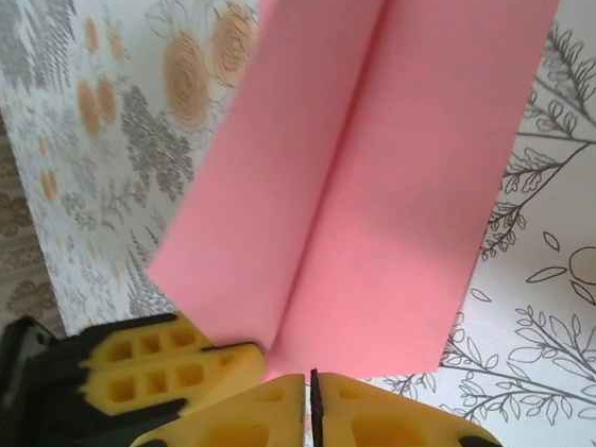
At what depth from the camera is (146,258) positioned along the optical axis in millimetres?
288

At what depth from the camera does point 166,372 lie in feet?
0.505

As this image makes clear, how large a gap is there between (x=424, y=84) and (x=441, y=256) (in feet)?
0.152

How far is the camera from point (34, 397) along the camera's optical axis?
0.484 ft

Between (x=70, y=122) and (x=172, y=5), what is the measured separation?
0.661 ft

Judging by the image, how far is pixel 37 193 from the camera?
1.681ft

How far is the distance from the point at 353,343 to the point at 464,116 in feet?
0.286

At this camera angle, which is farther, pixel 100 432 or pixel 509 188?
pixel 100 432

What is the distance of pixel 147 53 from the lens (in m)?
0.214

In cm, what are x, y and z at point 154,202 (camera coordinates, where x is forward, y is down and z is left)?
(25.2, -1.3, 8.7)

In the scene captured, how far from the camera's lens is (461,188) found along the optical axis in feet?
0.346

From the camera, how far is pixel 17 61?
0.422 metres

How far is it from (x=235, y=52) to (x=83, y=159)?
0.233 m

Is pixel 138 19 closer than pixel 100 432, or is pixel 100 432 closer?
pixel 100 432

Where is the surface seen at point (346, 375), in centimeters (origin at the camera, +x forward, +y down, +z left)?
(15.5, 5.8, -1.9)

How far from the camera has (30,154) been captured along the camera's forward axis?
0.487 m

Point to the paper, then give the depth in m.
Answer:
(388, 191), 0.123 m

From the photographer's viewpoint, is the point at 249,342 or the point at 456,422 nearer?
the point at 456,422
